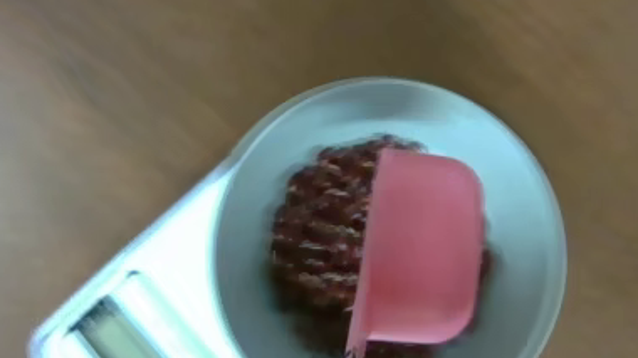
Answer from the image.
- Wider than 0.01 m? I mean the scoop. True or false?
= true
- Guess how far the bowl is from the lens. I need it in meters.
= 0.205
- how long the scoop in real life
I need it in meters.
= 0.040
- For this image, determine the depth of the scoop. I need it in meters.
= 0.111
